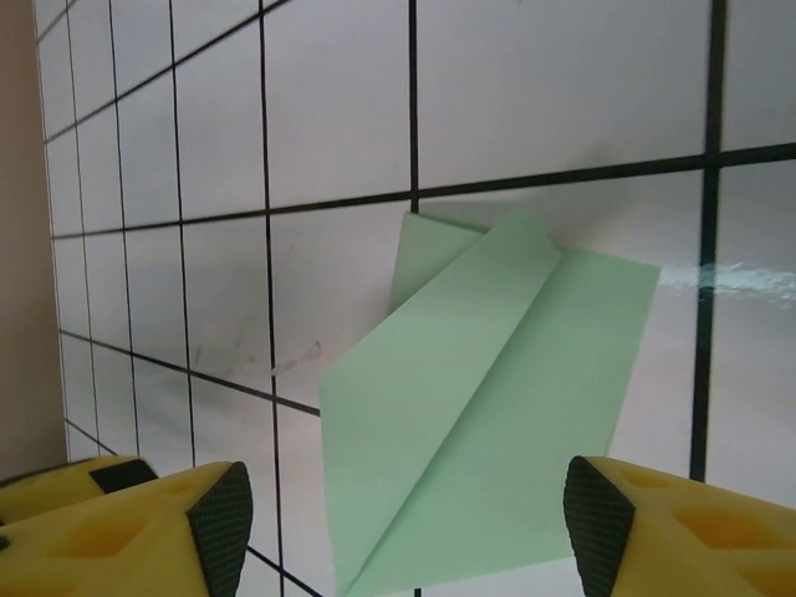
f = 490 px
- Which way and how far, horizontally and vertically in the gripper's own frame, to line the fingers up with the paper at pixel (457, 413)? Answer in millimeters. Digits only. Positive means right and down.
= 20, 48
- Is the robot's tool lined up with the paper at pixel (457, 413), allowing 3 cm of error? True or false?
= false
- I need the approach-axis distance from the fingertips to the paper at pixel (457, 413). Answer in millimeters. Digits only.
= 80
